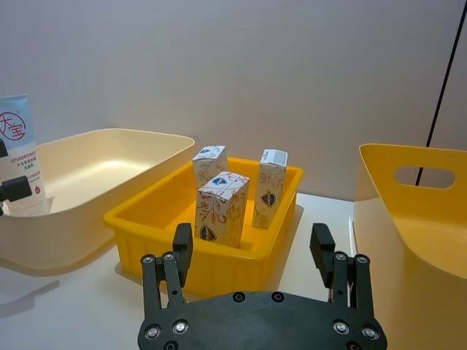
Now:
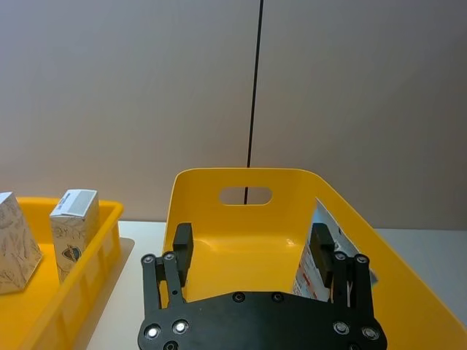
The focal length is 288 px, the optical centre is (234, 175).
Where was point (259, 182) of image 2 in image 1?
[441, 164]
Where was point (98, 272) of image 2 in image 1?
[286, 218]
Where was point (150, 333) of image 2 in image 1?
on the gripper
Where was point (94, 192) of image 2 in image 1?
[286, 153]
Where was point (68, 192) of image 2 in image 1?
[266, 150]
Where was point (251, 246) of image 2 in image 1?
[423, 230]
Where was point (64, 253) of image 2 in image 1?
[262, 197]
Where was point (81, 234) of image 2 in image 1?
[280, 182]
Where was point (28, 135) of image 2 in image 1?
[227, 110]
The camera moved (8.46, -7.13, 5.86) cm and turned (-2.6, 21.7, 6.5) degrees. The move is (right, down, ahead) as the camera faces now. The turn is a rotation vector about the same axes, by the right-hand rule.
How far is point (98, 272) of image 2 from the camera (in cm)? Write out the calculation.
Same point in image 1: (286, 218)
Lens distortion: small
Without the rotation = (286, 218) rotated by (2.6, -21.7, -6.5) degrees = (180, 205)
Disparity in x = 180 - 98 = 82 px
Pixels from centre = 180 - 234 = -54 px
Depth = (focal length * move right - pixels from centre * move ahead) / disparity = (288 * 8.46 - (-54) * 5.86) / 82 = (2436.48 - (-316.44)) / 82 = 2752.92 / 82 = 33.6 cm
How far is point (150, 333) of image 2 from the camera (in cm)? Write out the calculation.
Same point in image 1: it moves with the camera, so can't triangulate
Depth by eye ~ 10.9 cm
